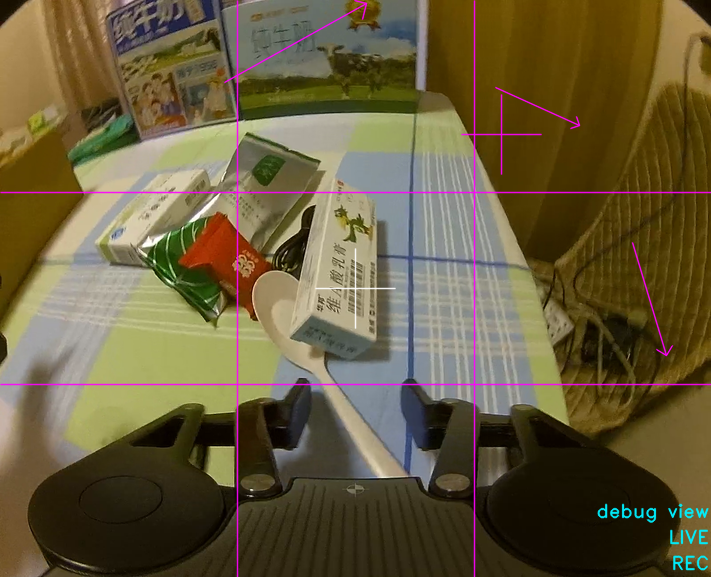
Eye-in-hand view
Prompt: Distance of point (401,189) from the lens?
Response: Roughly 29.2 centimeters from the viewpoint.

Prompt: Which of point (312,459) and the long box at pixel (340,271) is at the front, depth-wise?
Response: The nearer one is point (312,459).

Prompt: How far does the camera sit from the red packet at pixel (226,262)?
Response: Close to 19.5 centimeters.

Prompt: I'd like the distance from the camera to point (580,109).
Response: Its depth is about 46.7 centimeters.

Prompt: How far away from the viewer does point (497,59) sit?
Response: That's 43.2 centimeters.

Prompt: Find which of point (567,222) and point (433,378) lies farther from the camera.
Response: Point (567,222) is more distant.

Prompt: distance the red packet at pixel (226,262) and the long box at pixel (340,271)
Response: Roughly 7.4 centimeters.

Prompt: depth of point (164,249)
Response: About 20.0 centimeters.

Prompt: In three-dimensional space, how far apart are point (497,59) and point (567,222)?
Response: Roughly 44.7 centimeters.

